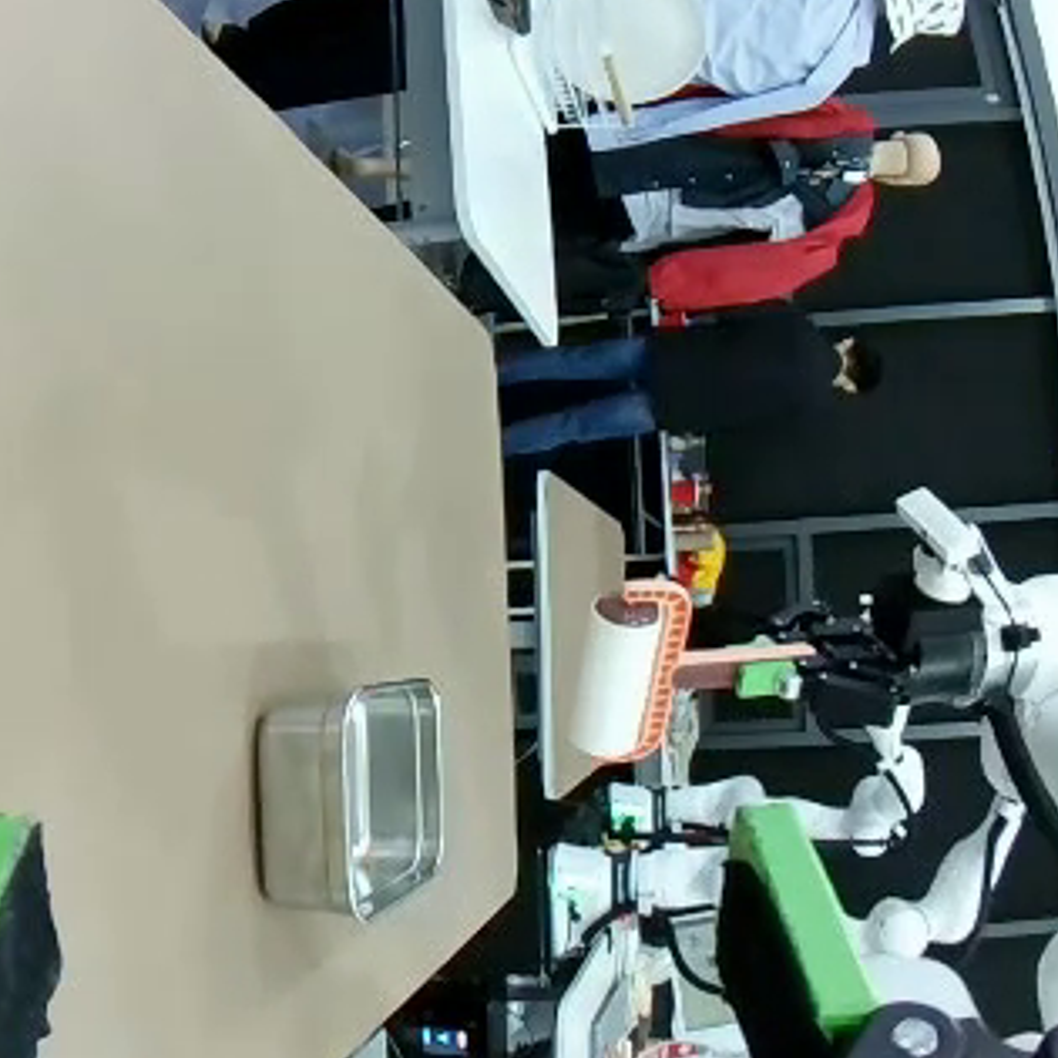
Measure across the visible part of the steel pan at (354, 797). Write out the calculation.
Physical size ≈ 11.4 cm
Edge pixels: (347, 693), (347, 915)
Size in the image = 915 - 693 = 222 px
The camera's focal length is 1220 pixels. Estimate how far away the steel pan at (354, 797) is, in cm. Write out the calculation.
Depth = focal length * physical size / size in the image = 1220 * 11.4 / 222 = 62.6 cm
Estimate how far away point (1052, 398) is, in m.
4.320
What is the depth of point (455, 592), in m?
1.059
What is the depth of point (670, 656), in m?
0.750
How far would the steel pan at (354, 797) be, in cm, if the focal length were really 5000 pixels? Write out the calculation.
Depth = focal length * physical size / size in the image = 5000 * 11.4 / 222 = 256.8 cm
